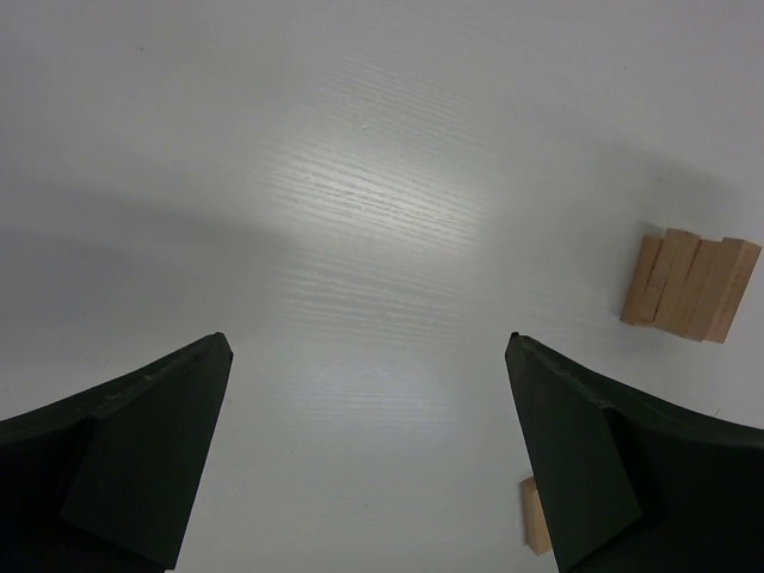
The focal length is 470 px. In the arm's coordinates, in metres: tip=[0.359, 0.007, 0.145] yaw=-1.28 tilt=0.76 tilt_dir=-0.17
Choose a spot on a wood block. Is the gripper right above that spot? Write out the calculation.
Wood block: at (651, 244)
Where the gripper would land: (284, 275)
Gap right in the picture ~ 0.294 m
Gap up in the picture ~ 0.002 m
Picture right, in the arm's axes = (cos(yaw), sin(yaw)) = (cos(-1.28), sin(-1.28)) = (0.287, -0.958)
Picture up, in the arm's axes = (-sin(yaw), cos(yaw)) = (0.958, 0.287)
Move = gap right * picture right + gap up * picture up = 0.294 * (0.287, -0.958) + 0.002 * (0.958, 0.287) = (0.086, -0.281) m
New position = tip + move = (0.359, 0.007) + (0.086, -0.281) = (0.445, -0.274) m
Length of the move = sqrt(0.086**2 + (-0.281)**2) = 0.294 m
Lined up (within 0.02 m)? 0.294 >= 0.02, so no
